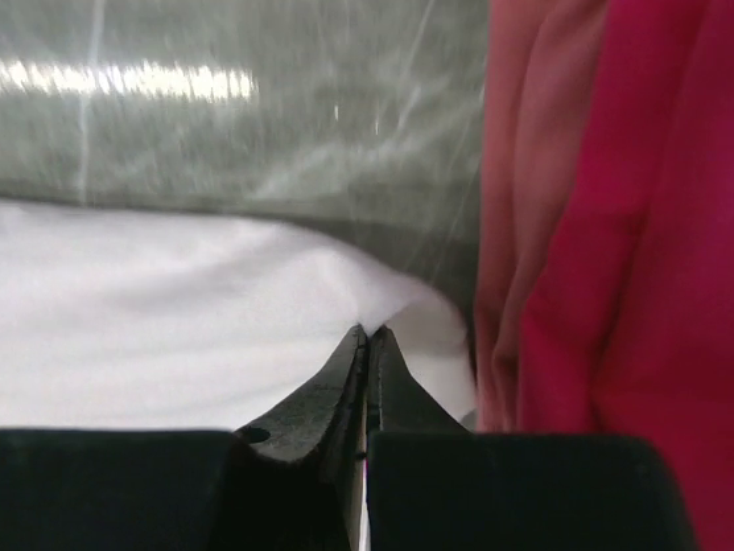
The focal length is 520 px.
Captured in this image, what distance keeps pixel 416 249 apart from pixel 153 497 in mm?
151

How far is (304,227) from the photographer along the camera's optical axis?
0.177 meters

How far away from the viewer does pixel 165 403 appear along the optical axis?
198 millimetres

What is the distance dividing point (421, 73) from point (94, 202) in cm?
11.6

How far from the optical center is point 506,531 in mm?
30

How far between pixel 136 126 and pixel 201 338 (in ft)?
0.243

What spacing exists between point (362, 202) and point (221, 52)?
0.207 ft

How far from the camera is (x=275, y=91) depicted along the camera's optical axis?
163 mm

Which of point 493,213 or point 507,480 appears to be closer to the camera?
point 507,480

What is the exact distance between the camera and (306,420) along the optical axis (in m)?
0.082

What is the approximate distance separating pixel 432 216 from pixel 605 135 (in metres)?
0.072

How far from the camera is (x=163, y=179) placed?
17.3 cm

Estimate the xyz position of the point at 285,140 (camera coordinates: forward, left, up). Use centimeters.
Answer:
(16.8, 2.6, 4.3)

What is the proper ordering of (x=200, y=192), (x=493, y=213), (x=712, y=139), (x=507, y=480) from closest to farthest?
(x=507, y=480) → (x=712, y=139) → (x=493, y=213) → (x=200, y=192)

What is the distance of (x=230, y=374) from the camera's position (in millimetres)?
192

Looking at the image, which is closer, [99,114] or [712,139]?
[712,139]

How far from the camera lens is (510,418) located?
153 mm

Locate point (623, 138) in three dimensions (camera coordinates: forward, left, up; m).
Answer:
(0.108, -0.055, 0.029)

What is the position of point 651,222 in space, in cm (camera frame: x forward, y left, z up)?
(11.0, -6.2, 1.2)

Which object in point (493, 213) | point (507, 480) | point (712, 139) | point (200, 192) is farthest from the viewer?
point (200, 192)

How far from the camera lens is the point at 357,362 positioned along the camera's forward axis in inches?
4.50

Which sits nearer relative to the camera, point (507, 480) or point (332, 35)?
point (507, 480)

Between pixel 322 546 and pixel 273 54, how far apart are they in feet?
0.461
